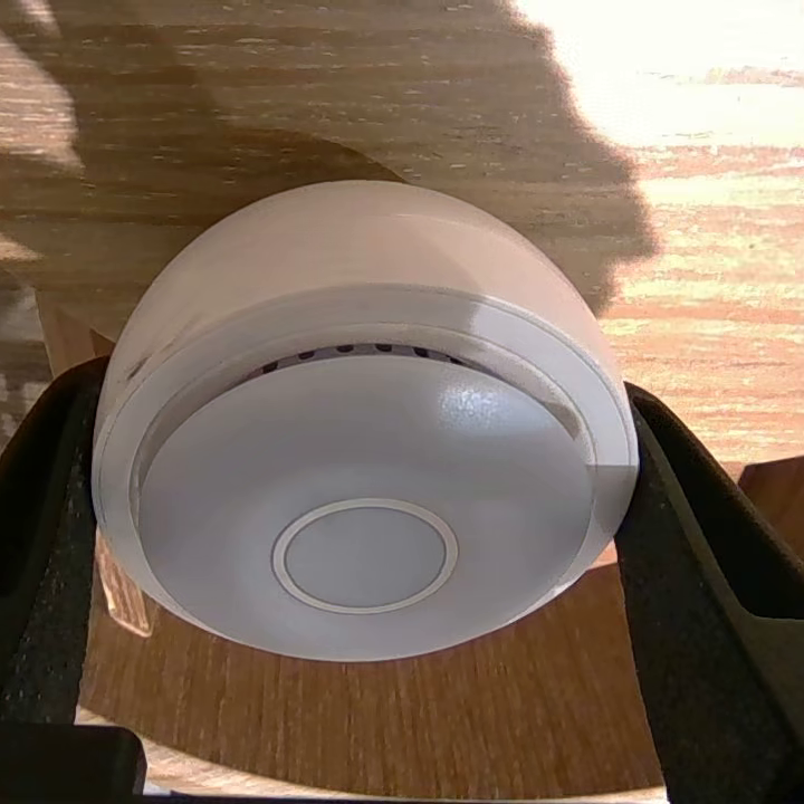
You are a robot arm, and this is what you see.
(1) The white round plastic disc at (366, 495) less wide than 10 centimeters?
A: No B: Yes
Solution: B: Yes
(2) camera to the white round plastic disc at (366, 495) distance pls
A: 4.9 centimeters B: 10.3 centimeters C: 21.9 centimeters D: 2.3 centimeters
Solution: B: 10.3 centimeters
